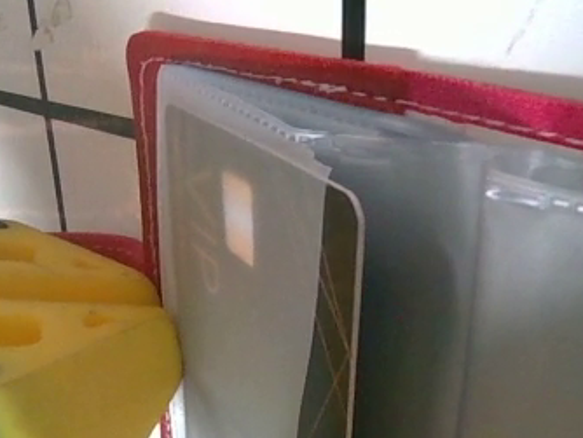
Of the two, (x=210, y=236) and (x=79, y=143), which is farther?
(x=79, y=143)

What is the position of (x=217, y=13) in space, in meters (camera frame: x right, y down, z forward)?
(-0.011, -0.030, 0.105)

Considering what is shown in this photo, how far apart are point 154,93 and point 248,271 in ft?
0.130

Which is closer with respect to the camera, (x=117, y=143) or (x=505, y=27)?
(x=505, y=27)

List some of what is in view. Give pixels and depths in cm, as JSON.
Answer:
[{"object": "VIP card", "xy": [253, 292], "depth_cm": 9.4}]

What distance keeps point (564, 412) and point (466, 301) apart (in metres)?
0.014

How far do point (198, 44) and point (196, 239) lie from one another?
3.0 centimetres

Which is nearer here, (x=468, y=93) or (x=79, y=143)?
(x=468, y=93)

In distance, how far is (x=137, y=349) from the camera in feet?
0.364

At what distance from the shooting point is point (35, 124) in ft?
0.560

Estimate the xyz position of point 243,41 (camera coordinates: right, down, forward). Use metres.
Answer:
(-0.007, -0.025, 0.101)

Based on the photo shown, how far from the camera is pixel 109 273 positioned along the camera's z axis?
0.417 feet

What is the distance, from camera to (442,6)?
74 mm

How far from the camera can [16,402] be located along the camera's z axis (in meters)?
0.090

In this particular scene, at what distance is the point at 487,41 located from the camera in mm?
71

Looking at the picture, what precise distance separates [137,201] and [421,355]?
0.257 ft

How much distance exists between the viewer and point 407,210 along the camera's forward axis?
7.4 cm

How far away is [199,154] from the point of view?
0.332 ft
